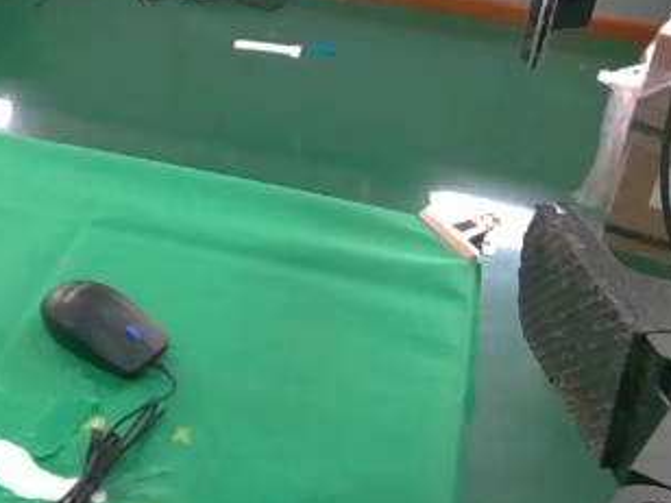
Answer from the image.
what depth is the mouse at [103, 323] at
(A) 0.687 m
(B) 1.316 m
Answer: (A)
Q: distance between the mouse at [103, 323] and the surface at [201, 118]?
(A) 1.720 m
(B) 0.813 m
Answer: (A)
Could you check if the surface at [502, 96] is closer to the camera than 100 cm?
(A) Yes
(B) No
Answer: (B)
